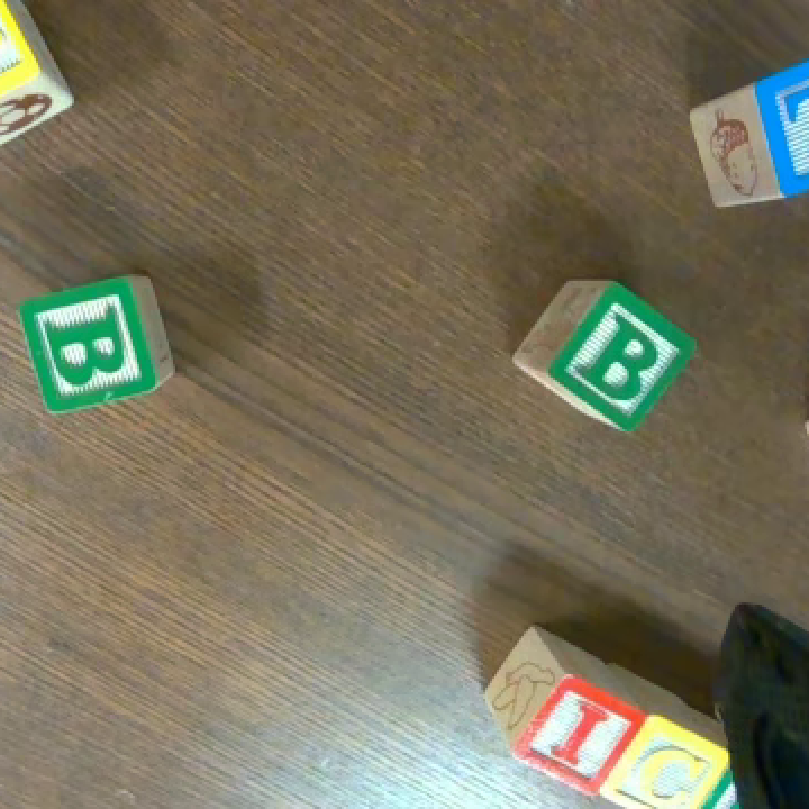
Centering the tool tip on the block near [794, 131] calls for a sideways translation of 12.4cm to the right.
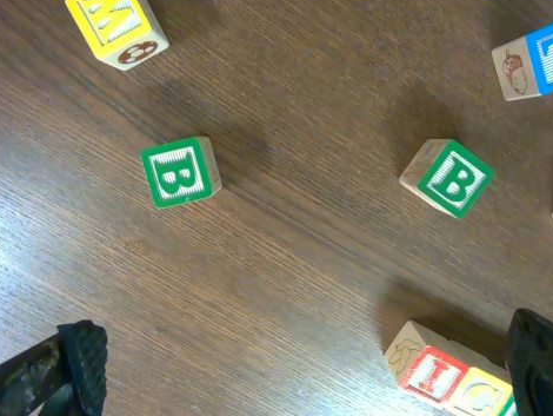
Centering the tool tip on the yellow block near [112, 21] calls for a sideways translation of 8.3cm to the left.
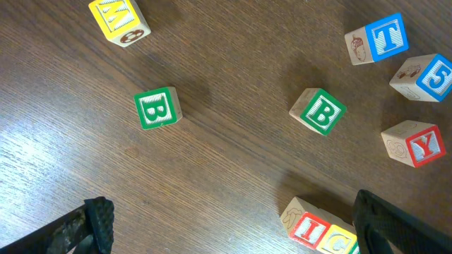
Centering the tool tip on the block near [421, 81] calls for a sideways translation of 16.5cm to the right.
